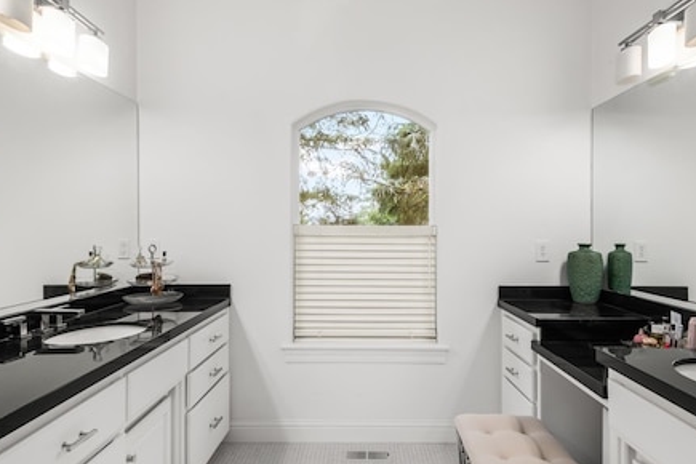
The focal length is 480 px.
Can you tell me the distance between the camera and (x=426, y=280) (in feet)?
10.0

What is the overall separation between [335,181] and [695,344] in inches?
81.5

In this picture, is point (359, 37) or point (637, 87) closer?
point (637, 87)

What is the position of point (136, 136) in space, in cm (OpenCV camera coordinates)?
(-130, -59, 302)

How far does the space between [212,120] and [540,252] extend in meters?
2.18

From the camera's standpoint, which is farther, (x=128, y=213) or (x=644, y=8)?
(x=128, y=213)

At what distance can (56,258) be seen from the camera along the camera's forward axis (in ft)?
7.33

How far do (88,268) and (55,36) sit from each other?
42.1 inches

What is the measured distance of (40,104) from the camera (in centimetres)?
213

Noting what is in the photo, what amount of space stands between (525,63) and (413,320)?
1742mm

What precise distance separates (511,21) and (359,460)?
2.76 m

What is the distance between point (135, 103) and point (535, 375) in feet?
9.07

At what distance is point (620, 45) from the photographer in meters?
2.49

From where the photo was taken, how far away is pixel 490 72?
9.69 ft

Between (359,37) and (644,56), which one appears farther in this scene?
(359,37)

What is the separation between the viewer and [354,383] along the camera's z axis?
2990mm

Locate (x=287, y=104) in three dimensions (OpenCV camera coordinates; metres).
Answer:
(-0.37, -0.79, 3.00)

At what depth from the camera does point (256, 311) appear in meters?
3.01

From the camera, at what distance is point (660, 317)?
2.27 metres

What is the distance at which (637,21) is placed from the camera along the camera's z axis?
2.50 m

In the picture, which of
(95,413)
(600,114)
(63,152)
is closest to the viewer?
(95,413)

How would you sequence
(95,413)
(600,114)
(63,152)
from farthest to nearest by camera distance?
(600,114) → (63,152) → (95,413)

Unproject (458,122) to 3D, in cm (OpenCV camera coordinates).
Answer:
(68, -68, 297)
